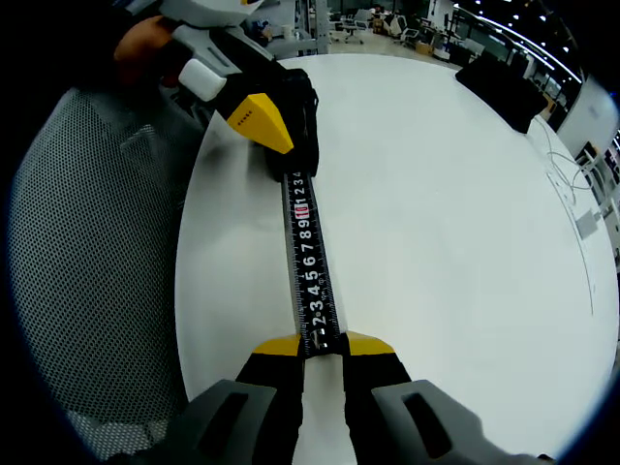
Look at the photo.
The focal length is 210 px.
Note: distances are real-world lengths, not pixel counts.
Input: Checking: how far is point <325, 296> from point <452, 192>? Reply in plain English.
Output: About 15.7 cm, straight-line.
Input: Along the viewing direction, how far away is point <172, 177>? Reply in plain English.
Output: Roughly 19.1 cm.
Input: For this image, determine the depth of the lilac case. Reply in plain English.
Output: I can't tell, because I don't see any lilac case.
